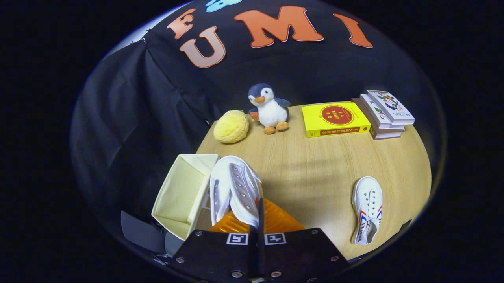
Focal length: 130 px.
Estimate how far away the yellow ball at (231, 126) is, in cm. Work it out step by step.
Real size: about 14.7 cm
Edge pixels: (215, 124), (248, 130)
Size in the image = sqrt((248 - 215)^2 + (130 - 124)^2) = 34 px
Distance = focal length * real size / size in the image = 130 * 14.7 / 34 = 56.2 cm
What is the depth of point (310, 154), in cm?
40.3
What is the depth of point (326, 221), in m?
0.24
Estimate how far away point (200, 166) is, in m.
0.42
